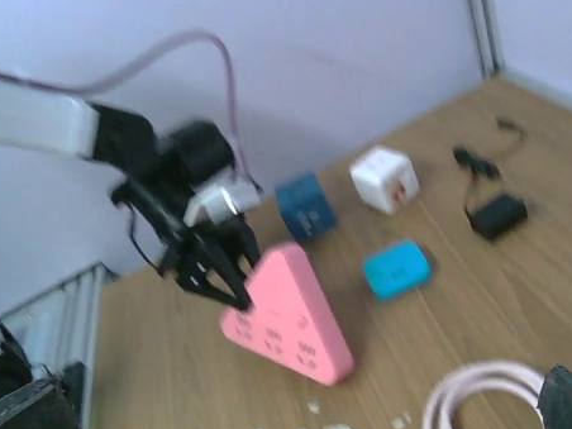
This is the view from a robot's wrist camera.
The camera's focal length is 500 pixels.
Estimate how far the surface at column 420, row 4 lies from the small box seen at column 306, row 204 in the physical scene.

Estimated: 36.6 cm.

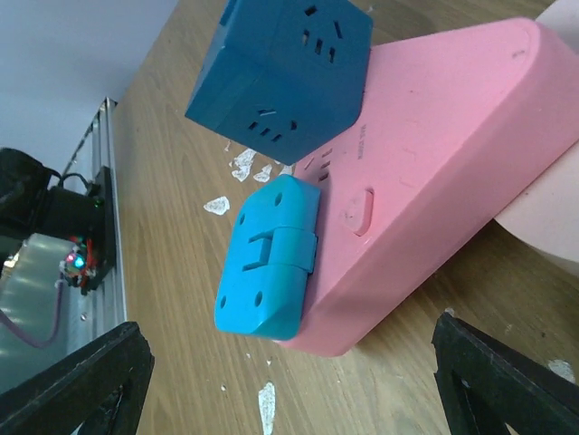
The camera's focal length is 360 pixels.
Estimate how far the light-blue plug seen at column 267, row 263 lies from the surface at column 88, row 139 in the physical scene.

Estimated: 68.4 cm.

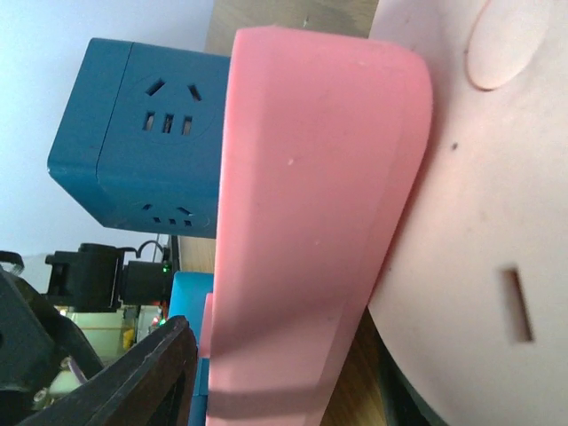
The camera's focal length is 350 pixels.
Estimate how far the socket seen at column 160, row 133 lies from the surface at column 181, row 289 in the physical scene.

Estimated: 5.2 cm.

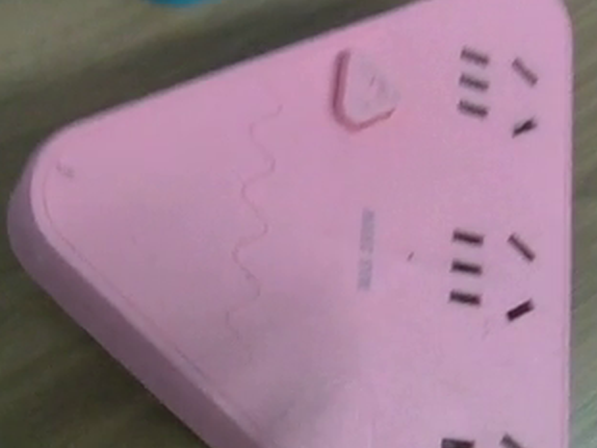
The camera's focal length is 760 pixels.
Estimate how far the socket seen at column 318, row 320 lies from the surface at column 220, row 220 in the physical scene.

Estimated: 2.6 cm.

